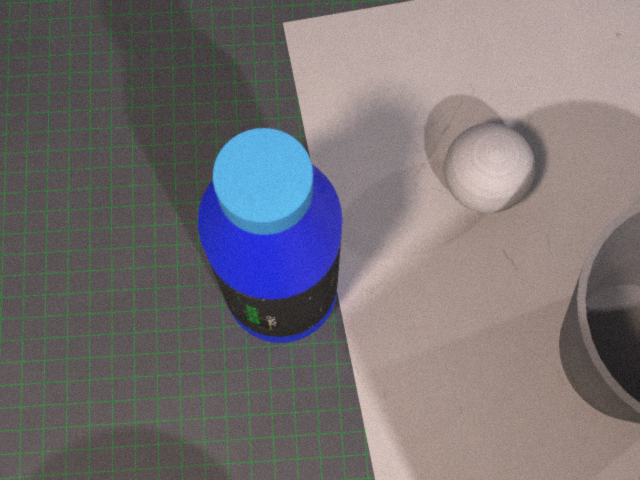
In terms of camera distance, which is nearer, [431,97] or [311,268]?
[311,268]

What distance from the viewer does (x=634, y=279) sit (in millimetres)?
421

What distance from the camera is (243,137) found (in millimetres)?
292

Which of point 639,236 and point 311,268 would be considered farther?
point 639,236

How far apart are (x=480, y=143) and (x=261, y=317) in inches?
4.76

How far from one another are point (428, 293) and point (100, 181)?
15.9cm

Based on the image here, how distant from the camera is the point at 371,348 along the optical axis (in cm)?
42.3

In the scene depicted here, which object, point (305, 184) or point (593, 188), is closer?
point (305, 184)

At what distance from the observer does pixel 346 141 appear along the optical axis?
0.450 meters

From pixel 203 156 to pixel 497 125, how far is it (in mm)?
135

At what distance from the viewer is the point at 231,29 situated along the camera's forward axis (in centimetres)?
46.7

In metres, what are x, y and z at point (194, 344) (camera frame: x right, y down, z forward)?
(-0.055, 0.046, 0.424)

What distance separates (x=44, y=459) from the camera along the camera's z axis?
0.410m

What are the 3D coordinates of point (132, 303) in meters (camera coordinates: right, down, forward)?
(-0.084, 0.028, 0.429)

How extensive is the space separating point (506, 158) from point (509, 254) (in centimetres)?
5.1

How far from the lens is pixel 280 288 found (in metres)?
0.325

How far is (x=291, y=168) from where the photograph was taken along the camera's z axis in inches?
11.41
